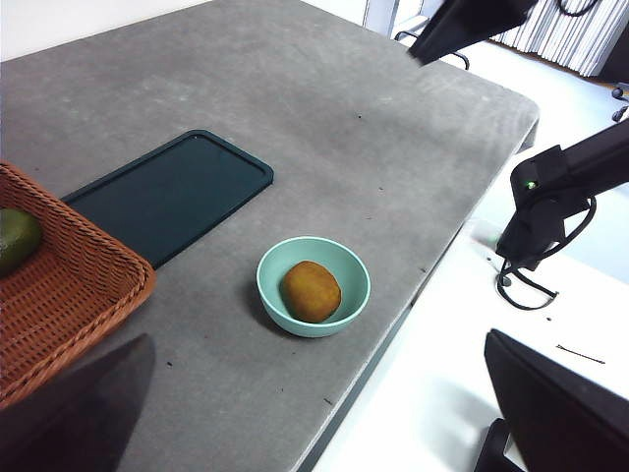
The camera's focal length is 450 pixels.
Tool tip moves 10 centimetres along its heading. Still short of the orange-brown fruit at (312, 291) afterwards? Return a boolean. True
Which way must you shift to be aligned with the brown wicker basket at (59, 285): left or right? Left.
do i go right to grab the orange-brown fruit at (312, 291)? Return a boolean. False
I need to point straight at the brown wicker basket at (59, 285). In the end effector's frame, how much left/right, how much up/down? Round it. It's 27 centimetres left and 14 centimetres down in the gripper's frame.
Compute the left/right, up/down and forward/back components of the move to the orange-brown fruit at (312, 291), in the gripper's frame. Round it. 1 centimetre left, 15 centimetres down, 31 centimetres forward.
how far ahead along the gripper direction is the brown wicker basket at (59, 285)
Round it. ~31 centimetres.
